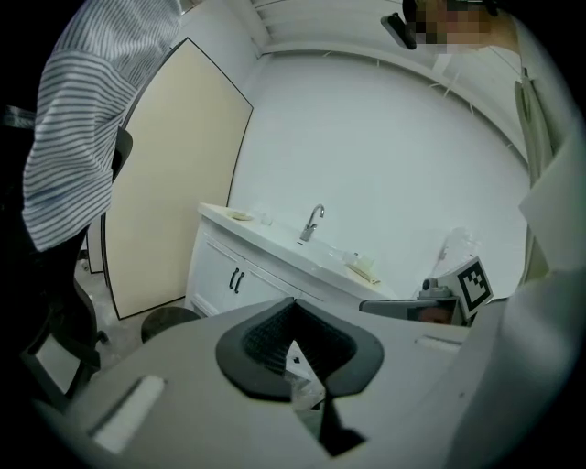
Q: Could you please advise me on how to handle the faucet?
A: Hold it gently and move any handle slowly, without pulling on the curved spout.
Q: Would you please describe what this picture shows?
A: A fisheye view shows a dark gripper over a grey surface, with a white cabinet and metal faucet against a white wall, a beige panel, and a person in a striped shirt on the left.
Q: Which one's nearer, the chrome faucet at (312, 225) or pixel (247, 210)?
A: The chrome faucet at (312, 225).
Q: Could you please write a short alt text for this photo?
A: Wide-angle view from a gripper over a grey surface, with a white counter and cabinet in the background.
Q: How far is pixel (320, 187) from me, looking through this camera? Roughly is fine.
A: 924 mm from the camera.
